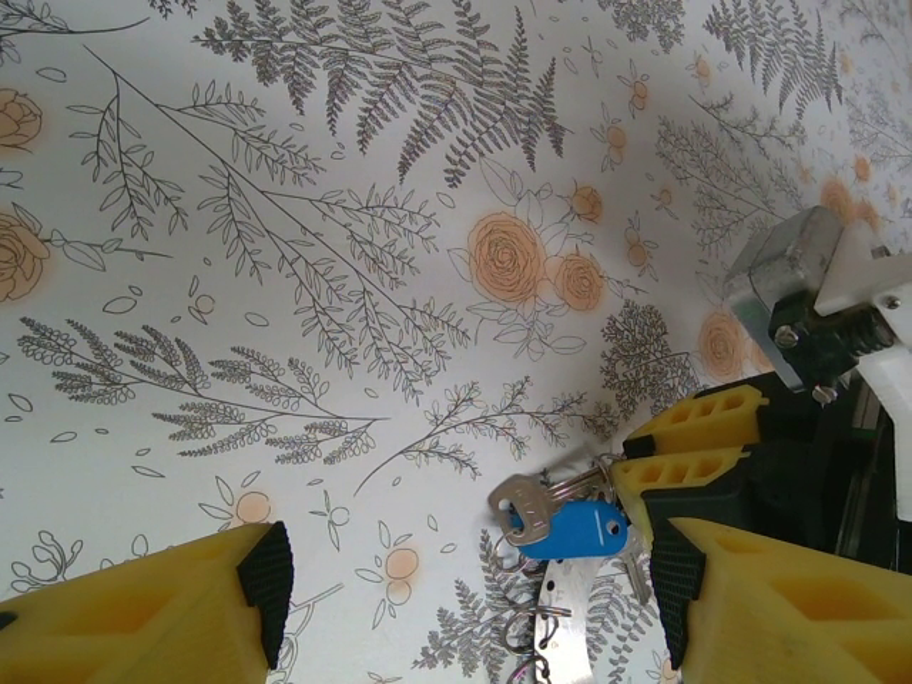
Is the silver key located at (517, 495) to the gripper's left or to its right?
right
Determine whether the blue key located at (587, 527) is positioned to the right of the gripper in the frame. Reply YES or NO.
YES
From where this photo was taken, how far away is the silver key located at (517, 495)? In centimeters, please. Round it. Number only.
22
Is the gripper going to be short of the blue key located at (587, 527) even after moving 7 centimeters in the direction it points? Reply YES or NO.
YES
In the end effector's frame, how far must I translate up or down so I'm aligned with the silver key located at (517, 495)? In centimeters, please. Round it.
8 down
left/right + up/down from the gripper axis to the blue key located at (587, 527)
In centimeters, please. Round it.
5 right / 9 down
